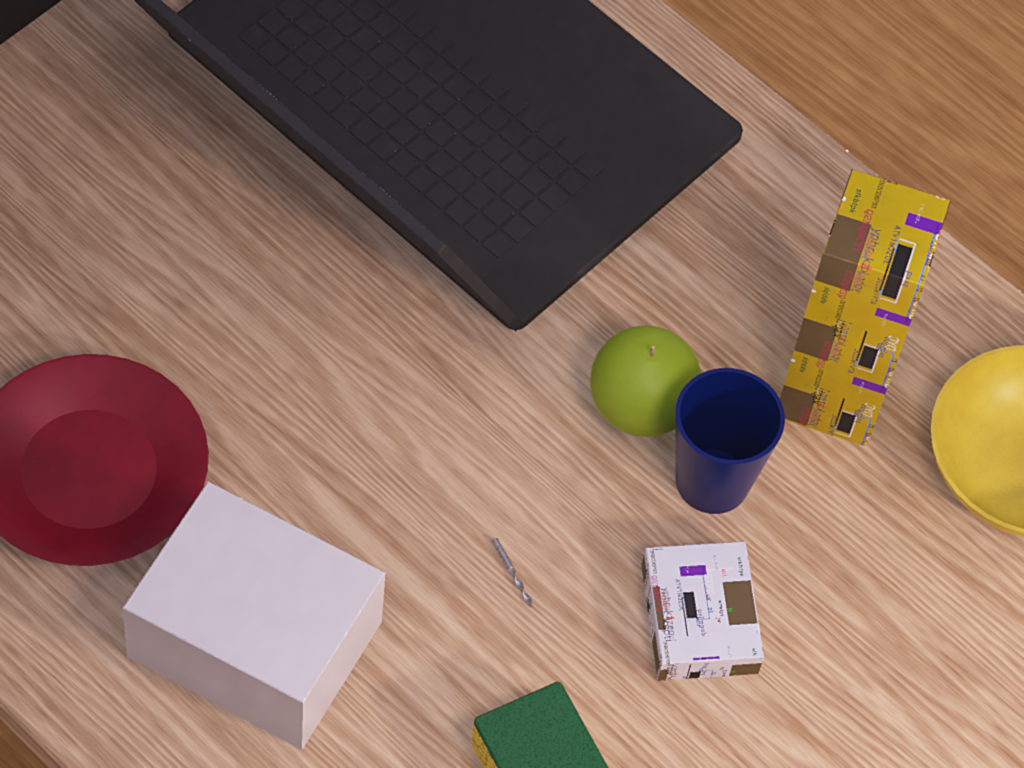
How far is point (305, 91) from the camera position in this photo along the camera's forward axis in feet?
7.22

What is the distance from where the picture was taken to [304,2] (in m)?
2.24

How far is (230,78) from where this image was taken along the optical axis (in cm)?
201.6

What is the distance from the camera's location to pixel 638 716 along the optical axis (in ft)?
6.53

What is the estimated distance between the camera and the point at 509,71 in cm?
222.3

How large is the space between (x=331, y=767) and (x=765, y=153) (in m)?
0.57

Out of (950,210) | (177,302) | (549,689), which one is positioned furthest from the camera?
(950,210)

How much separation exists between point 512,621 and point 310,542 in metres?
0.15

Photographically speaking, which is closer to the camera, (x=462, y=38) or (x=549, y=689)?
(x=549, y=689)

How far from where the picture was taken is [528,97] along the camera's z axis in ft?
7.26

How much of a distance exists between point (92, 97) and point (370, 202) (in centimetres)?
26.5

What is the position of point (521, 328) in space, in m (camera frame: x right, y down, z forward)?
(0.007, -0.039, 2.126)

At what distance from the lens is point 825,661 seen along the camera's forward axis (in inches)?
79.46

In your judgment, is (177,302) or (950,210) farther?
(950,210)

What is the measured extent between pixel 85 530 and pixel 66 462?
0.05 meters

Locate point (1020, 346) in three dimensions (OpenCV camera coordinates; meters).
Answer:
(0.350, -0.026, 2.099)

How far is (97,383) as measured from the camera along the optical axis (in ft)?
6.79
